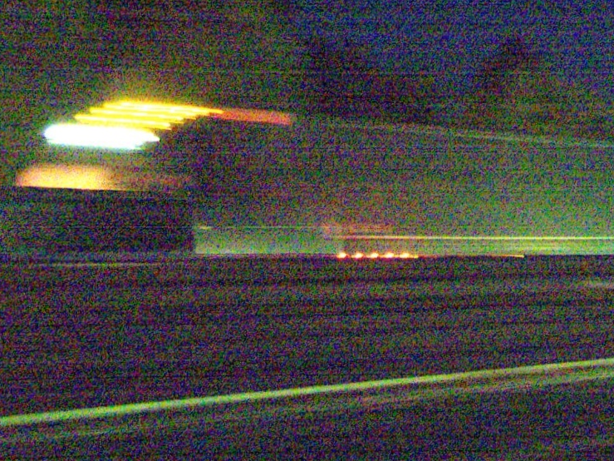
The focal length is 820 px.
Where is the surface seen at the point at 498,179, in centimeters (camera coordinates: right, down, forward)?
(457, -119, 1915)

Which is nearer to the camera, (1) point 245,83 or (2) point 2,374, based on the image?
(2) point 2,374

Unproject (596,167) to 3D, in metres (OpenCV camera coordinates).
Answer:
(7.49, -1.56, 20.28)

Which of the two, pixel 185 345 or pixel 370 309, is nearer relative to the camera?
pixel 185 345

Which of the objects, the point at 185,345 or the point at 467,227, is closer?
the point at 185,345

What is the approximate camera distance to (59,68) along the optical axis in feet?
91.8

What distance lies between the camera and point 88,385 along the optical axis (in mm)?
4774

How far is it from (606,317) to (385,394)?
6.26 ft

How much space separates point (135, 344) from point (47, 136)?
25.8 m

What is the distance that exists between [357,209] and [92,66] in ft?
49.0

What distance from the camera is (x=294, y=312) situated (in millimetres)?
5224

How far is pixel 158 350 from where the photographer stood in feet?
15.9

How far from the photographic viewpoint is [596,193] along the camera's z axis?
20.3 meters

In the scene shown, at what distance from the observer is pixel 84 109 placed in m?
30.8

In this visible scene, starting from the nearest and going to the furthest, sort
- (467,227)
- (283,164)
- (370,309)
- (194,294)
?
(194,294) < (370,309) < (283,164) < (467,227)

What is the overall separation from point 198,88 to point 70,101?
4.79 metres

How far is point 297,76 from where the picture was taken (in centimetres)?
3102

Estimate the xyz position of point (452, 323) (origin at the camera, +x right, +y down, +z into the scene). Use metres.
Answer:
(1.00, 0.61, 5.53)

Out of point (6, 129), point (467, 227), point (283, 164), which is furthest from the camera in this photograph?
point (6, 129)

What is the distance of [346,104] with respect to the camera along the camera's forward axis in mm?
35751

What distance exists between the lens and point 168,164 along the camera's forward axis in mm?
16354

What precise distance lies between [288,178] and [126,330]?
12.5 metres

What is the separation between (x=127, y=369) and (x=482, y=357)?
2367 mm
